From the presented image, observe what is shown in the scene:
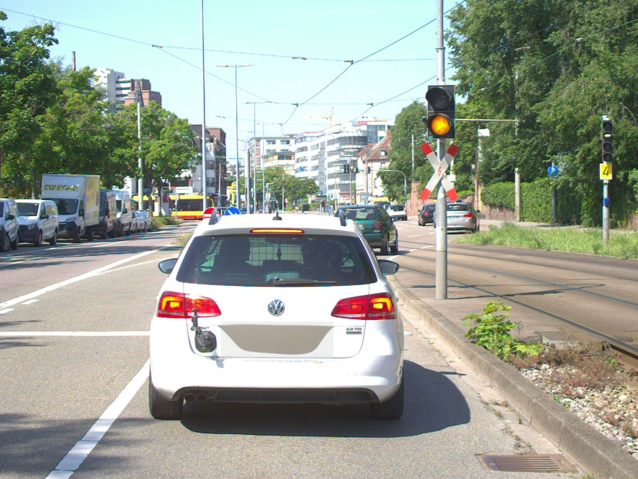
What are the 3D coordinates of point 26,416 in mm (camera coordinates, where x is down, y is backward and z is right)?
(1258, -10018, -2096)

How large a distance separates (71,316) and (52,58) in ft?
143

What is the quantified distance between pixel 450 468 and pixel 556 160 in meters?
58.9

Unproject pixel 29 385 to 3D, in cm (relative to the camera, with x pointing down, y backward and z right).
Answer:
(122, -1181, -245)

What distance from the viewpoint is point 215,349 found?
894 cm

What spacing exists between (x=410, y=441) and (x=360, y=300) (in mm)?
1000

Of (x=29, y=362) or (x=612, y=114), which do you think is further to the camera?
(x=612, y=114)

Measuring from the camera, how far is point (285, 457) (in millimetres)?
8612

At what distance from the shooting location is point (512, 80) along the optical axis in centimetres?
6468

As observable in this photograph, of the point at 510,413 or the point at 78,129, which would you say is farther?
the point at 78,129

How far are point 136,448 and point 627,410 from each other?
13.0ft

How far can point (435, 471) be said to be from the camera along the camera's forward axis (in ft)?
27.0

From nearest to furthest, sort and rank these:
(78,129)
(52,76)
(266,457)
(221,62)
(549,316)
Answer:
(266,457)
(549,316)
(221,62)
(52,76)
(78,129)

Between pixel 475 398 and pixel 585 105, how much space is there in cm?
4874

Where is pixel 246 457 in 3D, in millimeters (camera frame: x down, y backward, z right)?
(1316, -8541, -442)

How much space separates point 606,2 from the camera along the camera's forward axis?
61449 mm

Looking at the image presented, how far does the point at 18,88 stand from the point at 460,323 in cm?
4800

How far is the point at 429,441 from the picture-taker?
9296 mm

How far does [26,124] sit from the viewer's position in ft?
196

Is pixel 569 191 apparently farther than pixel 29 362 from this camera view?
Yes

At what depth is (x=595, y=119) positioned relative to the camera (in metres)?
58.4

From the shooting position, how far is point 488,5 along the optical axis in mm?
63756

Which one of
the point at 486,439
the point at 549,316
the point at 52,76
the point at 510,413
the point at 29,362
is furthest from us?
the point at 52,76
